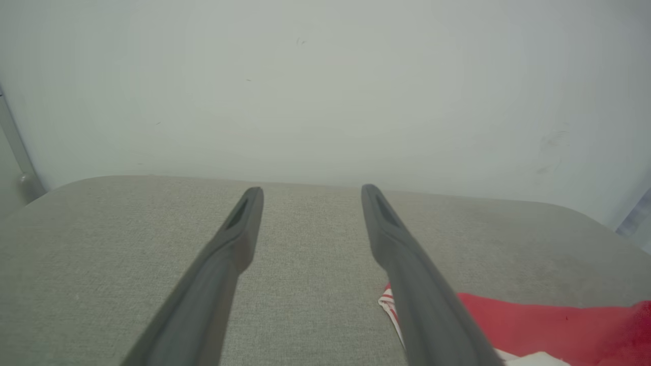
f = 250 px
Prompt: Is point [313, 26] less than 10 in out from the lens? (Y/N)
Response: N

Prompt: Give me the range from the camera to point [466, 114].
Response: 24.7 in or so.

Prompt: How far is point [159, 261] from point [313, 26]?
Response: Close to 19.6 in.

Prompt: How far back from the lens is point [159, 261]?
Response: That's 10.9 in.

